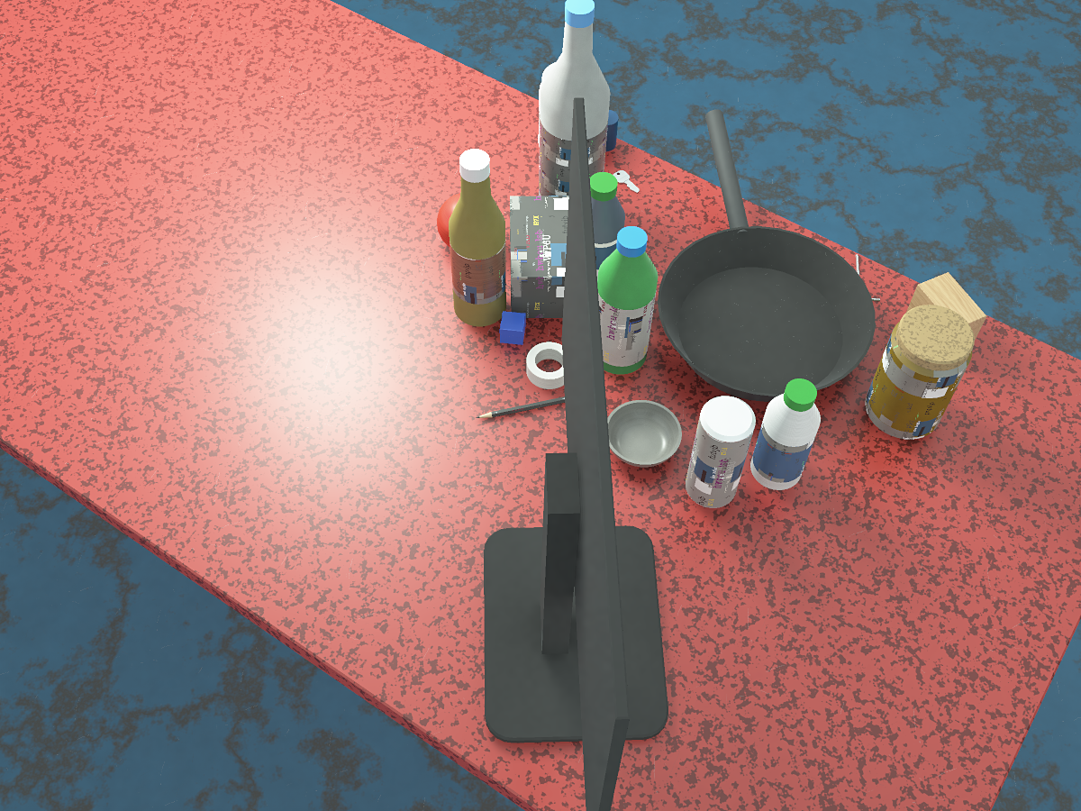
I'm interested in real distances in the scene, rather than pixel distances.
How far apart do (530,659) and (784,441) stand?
326 mm

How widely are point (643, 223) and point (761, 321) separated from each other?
19.8cm

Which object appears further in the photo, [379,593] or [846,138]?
[846,138]

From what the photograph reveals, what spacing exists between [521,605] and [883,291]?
58.3 cm

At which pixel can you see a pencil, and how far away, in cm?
[523, 407], 134.9 cm

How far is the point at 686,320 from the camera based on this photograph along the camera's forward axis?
142.4cm

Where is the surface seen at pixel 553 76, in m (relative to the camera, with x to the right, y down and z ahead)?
(0.014, -0.352, 1.341)

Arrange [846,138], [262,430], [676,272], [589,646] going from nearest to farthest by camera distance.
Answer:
1. [589,646]
2. [262,430]
3. [676,272]
4. [846,138]

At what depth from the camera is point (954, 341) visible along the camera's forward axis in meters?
1.243

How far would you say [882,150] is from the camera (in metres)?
2.727

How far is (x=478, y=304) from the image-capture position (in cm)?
138.6

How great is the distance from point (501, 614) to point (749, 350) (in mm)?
423

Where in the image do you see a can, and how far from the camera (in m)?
[720, 451], 1.197 m

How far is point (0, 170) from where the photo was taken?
1544 mm

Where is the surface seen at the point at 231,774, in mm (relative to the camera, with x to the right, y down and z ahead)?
(-478, 570, 1936)

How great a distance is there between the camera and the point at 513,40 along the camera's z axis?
2.911m

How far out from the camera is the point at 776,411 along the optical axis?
4.015ft

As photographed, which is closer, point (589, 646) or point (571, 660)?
point (589, 646)

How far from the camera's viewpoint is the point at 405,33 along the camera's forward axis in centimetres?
291.7
